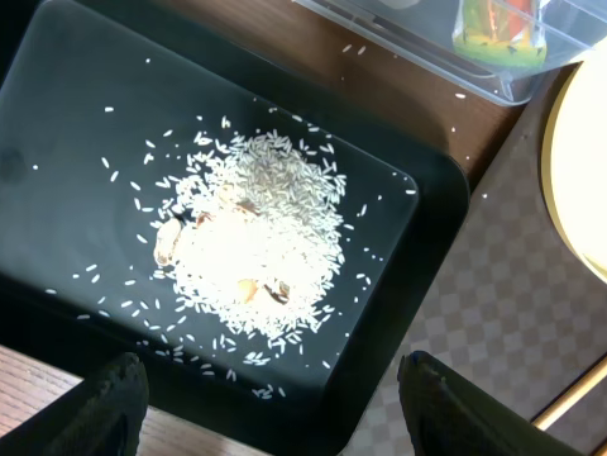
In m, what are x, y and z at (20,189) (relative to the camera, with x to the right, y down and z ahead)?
(-0.162, -0.022, 0.221)

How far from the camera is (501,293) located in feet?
0.914

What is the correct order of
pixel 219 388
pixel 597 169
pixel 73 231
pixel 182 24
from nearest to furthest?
1. pixel 182 24
2. pixel 73 231
3. pixel 219 388
4. pixel 597 169

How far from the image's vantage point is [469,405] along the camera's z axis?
0.223 ft

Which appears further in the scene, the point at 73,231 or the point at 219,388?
the point at 219,388

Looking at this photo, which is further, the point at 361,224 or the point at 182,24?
the point at 361,224

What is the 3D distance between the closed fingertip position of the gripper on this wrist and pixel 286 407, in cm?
18.5

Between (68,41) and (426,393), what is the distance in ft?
0.813

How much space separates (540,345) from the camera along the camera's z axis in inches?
11.32

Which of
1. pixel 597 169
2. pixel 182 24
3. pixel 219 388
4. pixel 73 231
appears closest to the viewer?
pixel 182 24

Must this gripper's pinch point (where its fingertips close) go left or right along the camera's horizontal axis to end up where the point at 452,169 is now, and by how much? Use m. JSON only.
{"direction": "right", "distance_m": 0.087}

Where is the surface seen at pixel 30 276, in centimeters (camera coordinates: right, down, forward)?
(-16.0, 2.9, 22.7)

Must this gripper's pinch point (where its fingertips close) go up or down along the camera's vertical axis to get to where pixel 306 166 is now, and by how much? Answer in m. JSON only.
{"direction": "up", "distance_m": 0.070}

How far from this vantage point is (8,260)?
22.4cm

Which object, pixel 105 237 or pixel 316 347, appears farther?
pixel 316 347

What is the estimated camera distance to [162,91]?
229 millimetres

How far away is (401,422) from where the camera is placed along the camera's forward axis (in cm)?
27.8

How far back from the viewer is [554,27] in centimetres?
20.0

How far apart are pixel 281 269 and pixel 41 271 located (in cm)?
14.1

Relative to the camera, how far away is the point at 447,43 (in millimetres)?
248

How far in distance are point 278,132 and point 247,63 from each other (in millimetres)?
43

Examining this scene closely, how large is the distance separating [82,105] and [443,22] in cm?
21.1

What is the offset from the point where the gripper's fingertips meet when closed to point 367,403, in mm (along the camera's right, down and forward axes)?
(44, 65, 140)

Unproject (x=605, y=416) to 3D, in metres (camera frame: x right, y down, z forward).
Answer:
(0.209, 0.131, 0.302)

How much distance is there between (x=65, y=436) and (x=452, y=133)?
25.7cm

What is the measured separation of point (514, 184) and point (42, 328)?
298 mm

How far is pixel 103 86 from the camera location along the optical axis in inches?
8.78
